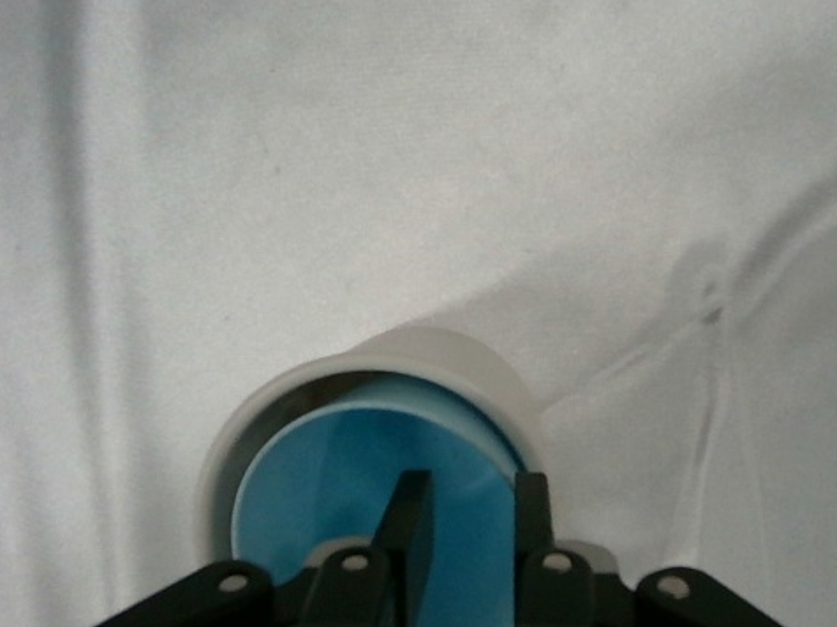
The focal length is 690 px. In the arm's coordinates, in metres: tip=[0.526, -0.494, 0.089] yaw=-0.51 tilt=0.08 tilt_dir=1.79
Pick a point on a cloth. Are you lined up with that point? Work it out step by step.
Cloth: pixel (695, 125)
Spot straight below the gripper: (478, 510)
Error right in the image: about 0.073 m
Error up in the image: about 0.112 m
Image right, in the arm's axes = (cos(yaw), sin(yaw)) = (cos(-0.51), sin(-0.51)) = (0.873, -0.488)
Image up, in the arm's axes = (-sin(yaw), cos(yaw)) = (0.488, 0.873)
Move = error right * image right + error up * image up = 0.073 * (0.873, -0.488) + 0.112 * (0.488, 0.873) = (0.118, 0.062) m
Target = tip + move = (0.526, -0.494) + (0.118, 0.062) = (0.644, -0.432) m
Length of the move = sqrt(0.118^2 + 0.062^2) = 0.133 m
Lined up (within 0.02 m)? 0.133 >= 0.02, so no
